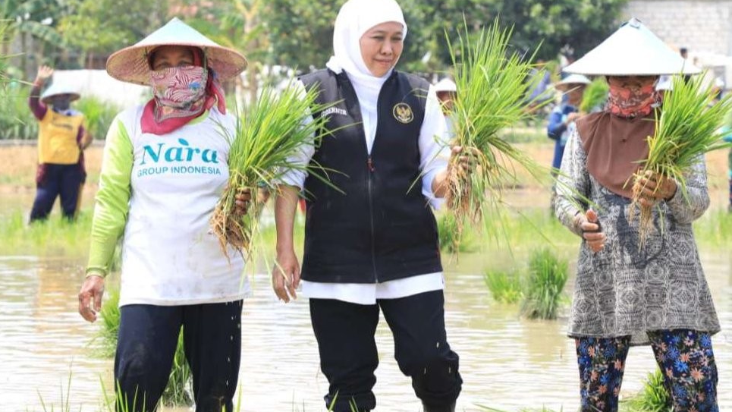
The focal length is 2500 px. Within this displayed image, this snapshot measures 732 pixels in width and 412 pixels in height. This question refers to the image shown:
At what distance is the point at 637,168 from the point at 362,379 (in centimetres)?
128

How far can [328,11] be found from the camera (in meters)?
54.5

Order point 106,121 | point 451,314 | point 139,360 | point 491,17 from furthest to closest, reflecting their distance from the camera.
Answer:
point 491,17 > point 106,121 > point 451,314 > point 139,360

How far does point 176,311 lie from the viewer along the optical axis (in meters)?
8.95

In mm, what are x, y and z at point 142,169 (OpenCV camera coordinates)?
(-794, -129, 8875)

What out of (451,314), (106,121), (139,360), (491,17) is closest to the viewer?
(139,360)

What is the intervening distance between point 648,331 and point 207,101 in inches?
71.2

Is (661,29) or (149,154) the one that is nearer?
(149,154)

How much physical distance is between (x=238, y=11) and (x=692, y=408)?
5335cm

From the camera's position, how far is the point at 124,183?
8.92 meters

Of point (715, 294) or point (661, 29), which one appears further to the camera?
point (661, 29)

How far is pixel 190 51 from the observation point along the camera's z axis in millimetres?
9194

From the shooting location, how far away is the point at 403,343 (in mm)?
9196

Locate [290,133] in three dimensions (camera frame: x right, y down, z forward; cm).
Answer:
(-27, -26, 879)

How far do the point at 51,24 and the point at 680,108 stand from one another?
61178 mm

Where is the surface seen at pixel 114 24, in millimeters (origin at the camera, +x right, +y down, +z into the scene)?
(-5945, -4280, 59091)

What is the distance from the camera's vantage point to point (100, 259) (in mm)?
8936

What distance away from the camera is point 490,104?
28.4 ft

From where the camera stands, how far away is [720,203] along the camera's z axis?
31573 millimetres

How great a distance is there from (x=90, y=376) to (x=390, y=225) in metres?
3.70

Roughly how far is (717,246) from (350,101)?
587 inches

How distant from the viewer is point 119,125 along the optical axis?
29.5 feet

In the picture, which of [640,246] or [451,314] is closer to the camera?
[640,246]
